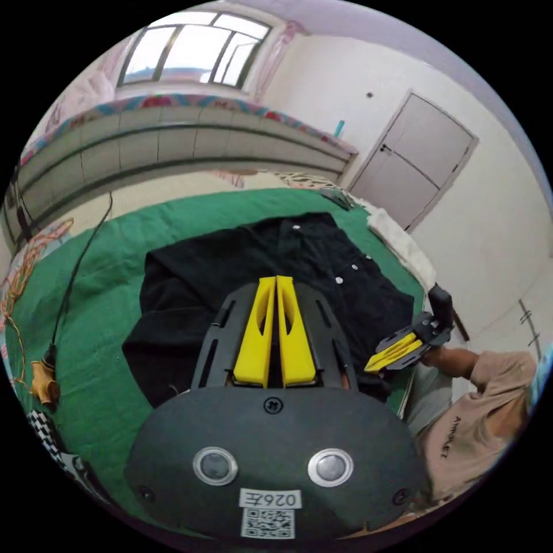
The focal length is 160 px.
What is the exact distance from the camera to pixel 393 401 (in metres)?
0.229

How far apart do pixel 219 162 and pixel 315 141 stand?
99.0cm

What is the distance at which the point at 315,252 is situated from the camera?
0.390 metres

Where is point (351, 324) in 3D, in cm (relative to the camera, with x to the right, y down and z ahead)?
(14.8, 8.8, 31.0)

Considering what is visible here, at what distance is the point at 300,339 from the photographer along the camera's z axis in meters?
0.077

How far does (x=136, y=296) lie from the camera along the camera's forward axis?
20.6cm

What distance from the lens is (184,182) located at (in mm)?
424

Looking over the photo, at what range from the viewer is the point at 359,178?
6.064 ft

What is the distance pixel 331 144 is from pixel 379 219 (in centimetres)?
134.8

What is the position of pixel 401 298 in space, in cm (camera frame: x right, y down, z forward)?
(38.0, 5.3, 41.7)

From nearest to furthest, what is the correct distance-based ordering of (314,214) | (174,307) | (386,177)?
(174,307) < (314,214) < (386,177)

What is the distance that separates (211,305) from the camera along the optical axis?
0.746 ft

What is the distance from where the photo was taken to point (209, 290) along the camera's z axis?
239 mm

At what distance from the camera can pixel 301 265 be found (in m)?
0.354

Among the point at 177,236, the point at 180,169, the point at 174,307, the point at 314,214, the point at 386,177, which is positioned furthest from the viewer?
the point at 386,177

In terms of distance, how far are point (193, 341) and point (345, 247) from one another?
0.457 m

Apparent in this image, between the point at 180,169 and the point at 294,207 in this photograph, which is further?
the point at 180,169

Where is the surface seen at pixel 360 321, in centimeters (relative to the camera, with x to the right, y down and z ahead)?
(17.6, 8.6, 32.2)

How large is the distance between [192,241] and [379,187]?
2420 mm

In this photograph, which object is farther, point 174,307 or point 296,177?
point 296,177

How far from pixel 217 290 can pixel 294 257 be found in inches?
7.39

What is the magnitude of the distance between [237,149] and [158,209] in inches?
36.56

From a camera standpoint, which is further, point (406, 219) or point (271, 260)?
point (406, 219)
